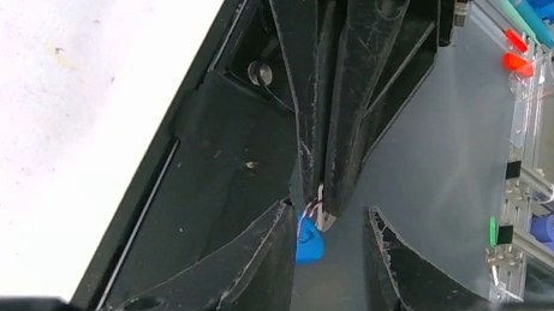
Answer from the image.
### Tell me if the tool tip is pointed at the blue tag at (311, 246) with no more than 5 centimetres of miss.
Yes.

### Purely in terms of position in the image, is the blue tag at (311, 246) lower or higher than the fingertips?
Lower.

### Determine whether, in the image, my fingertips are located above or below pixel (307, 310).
Above.

